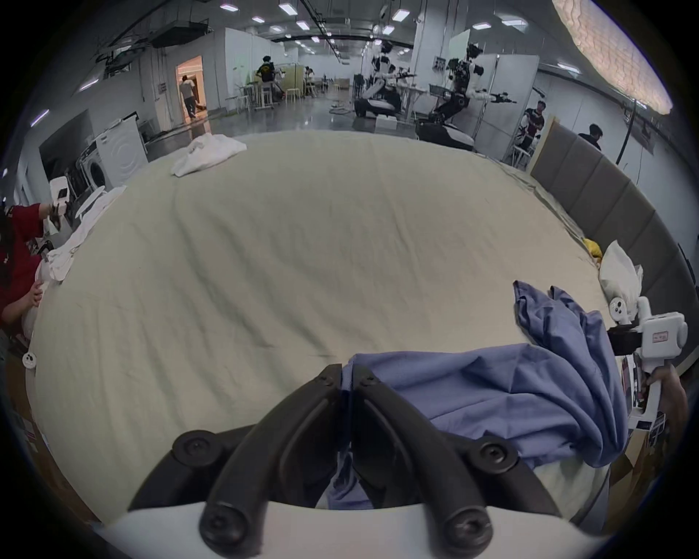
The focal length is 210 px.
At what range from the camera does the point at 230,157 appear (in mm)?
457

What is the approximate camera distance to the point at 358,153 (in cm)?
47.8

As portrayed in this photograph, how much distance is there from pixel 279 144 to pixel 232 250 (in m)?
0.457

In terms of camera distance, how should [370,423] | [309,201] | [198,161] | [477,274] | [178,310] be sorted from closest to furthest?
[370,423]
[178,310]
[477,274]
[309,201]
[198,161]

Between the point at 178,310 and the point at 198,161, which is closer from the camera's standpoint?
the point at 178,310

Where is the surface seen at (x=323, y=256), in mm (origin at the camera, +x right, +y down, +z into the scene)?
(-33, -30, 250)

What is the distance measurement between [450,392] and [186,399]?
251mm

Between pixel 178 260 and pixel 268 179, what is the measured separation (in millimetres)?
234

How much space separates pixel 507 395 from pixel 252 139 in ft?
2.905

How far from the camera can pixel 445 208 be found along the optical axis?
1.151 feet

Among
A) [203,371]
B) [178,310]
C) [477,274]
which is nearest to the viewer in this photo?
[203,371]

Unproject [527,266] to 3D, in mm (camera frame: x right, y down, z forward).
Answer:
(325, -26, 286)

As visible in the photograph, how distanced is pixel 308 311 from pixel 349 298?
1.78 inches

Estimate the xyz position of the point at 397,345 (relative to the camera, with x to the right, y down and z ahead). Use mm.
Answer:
(46, 64, 191)

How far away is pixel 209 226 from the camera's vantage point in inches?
10.66

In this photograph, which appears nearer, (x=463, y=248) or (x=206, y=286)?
(x=206, y=286)

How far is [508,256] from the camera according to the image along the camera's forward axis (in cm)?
29.3

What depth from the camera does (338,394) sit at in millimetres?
85

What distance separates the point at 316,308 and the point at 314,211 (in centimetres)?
16.6

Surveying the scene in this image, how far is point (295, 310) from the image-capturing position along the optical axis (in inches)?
8.02

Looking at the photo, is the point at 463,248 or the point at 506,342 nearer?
the point at 506,342

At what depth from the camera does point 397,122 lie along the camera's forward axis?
250.7 cm

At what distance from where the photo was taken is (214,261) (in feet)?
0.755
